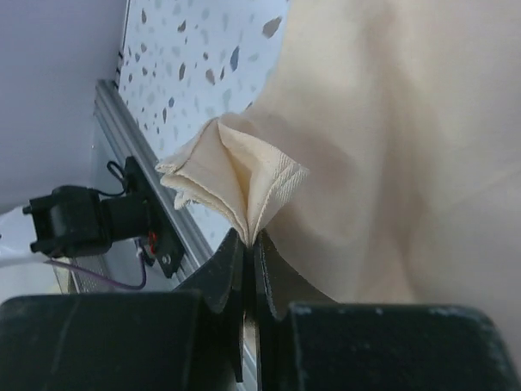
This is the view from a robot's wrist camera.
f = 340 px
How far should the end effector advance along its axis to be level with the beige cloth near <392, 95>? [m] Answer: 0.086 m
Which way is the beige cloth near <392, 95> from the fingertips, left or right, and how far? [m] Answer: 0.082 m right
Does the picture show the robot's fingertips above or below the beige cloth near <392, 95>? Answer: below
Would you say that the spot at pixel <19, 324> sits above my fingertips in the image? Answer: no
